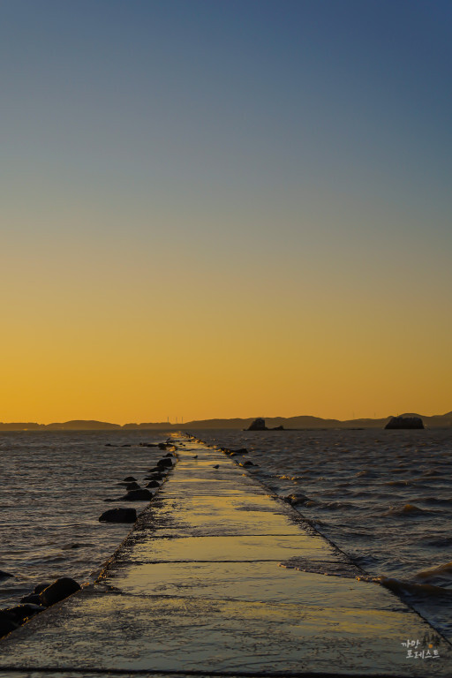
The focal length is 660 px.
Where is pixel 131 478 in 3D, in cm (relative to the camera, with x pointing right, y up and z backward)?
(-288, -426, -2030)

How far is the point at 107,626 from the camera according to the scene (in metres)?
3.98

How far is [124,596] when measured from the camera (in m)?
4.79

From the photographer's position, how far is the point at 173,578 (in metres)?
5.41

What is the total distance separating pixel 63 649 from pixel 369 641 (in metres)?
1.69

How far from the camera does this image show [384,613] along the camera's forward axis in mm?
4387

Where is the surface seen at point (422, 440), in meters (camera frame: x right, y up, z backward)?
(21.42, -11.02, -72.19)

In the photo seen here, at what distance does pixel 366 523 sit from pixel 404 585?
14.9 ft

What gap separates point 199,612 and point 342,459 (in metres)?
28.0

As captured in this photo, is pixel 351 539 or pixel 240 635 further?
pixel 351 539

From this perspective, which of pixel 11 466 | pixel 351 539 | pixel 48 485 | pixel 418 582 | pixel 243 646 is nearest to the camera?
pixel 243 646

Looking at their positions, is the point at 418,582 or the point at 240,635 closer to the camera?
the point at 240,635

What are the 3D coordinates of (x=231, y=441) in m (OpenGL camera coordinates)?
(0.59, -10.49, -67.50)

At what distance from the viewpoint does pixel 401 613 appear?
14.4 ft

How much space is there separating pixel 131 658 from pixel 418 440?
68363 millimetres

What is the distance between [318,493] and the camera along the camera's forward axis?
15555mm

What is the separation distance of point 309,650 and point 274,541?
3.71 metres

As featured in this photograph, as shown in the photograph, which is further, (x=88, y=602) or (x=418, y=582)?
(x=418, y=582)

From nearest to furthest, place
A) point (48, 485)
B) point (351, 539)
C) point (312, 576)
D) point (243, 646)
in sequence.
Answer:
point (243, 646)
point (312, 576)
point (351, 539)
point (48, 485)

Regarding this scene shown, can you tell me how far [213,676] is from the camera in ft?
10.4

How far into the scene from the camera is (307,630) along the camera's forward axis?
3.91 meters

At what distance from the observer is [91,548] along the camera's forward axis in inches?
367

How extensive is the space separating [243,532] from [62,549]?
120 inches
